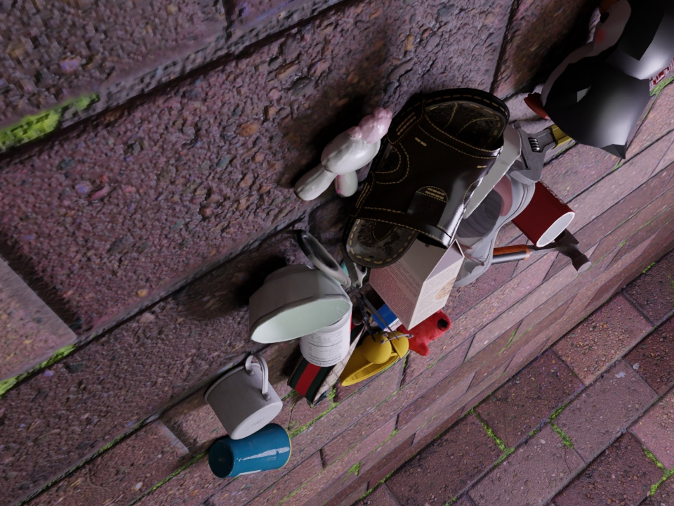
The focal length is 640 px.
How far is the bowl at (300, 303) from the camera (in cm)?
72.8
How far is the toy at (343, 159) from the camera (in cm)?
61.2
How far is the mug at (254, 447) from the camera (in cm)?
105.8
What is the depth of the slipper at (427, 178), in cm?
66.1
